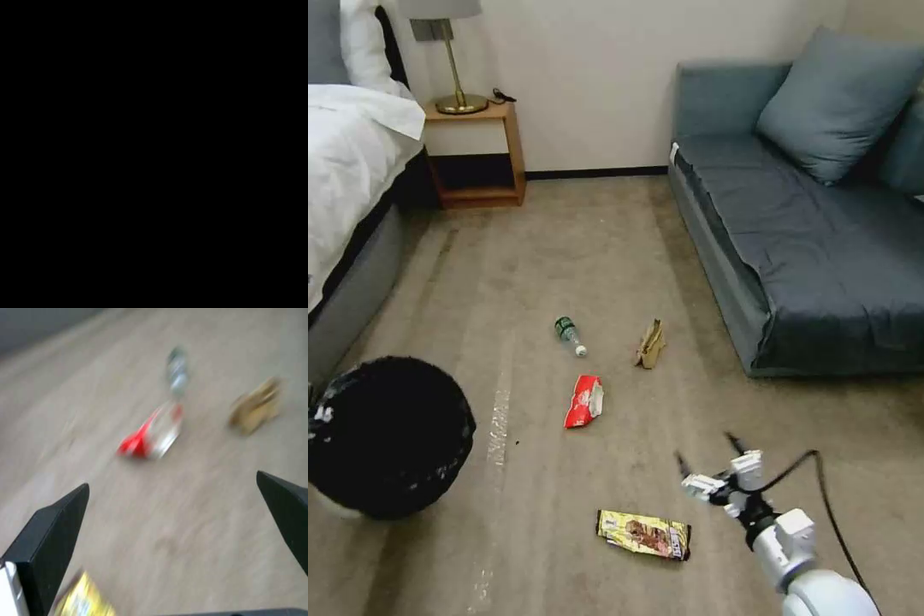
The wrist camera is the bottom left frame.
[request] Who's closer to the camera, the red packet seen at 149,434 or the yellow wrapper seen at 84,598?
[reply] The yellow wrapper
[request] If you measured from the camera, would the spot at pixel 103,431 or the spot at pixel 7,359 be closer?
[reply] The spot at pixel 103,431
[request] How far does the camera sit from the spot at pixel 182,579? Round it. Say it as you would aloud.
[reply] Thirty-six centimetres
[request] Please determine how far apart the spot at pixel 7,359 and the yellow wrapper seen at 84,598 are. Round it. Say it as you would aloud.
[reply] Ninety-five centimetres
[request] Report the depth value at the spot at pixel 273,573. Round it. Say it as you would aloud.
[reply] Thirty-six centimetres
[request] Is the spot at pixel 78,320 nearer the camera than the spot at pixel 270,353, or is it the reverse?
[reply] The spot at pixel 270,353
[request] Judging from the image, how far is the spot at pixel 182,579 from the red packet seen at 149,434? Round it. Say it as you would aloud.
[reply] Twenty-eight centimetres
